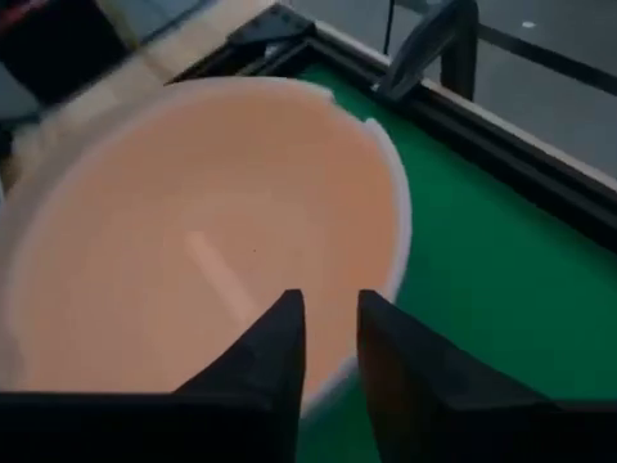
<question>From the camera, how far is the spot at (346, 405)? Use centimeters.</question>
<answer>Roughly 20.6 centimetres</answer>
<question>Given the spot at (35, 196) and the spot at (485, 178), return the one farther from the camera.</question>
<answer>The spot at (485, 178)</answer>
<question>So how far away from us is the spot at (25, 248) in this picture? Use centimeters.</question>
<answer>Roughly 18.1 centimetres</answer>
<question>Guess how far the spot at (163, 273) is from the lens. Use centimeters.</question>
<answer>Roughly 20.8 centimetres</answer>
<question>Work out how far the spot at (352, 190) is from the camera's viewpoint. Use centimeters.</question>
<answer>Roughly 17.1 centimetres</answer>
